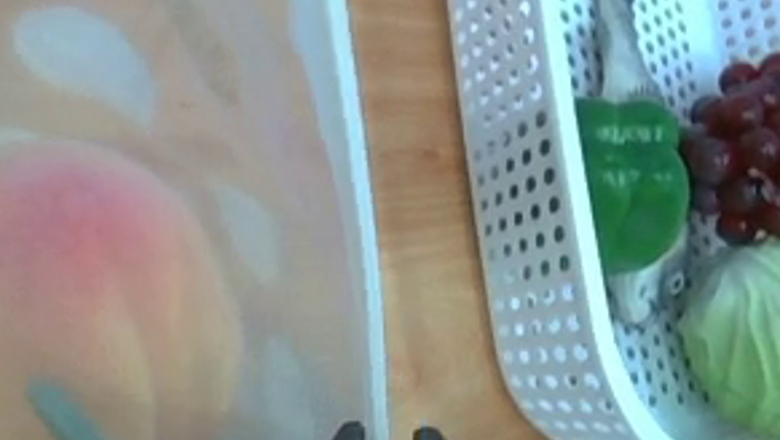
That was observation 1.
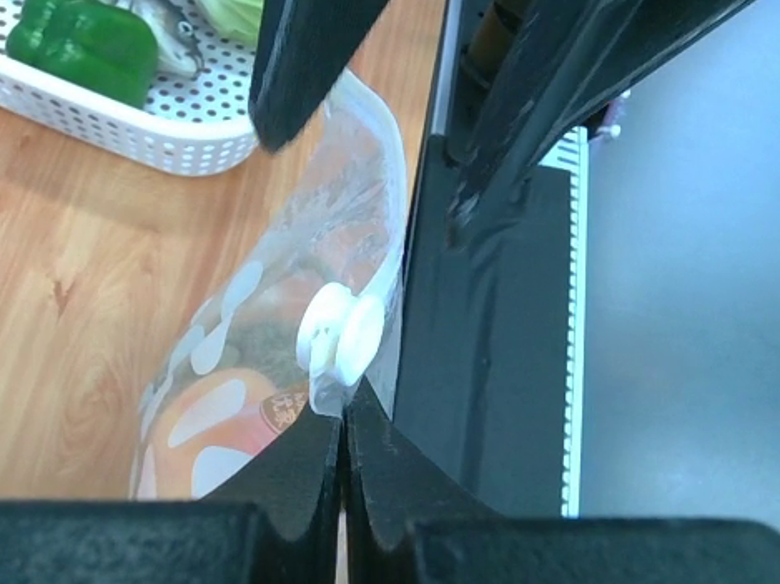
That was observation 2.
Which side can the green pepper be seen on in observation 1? right
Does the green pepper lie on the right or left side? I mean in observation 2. left
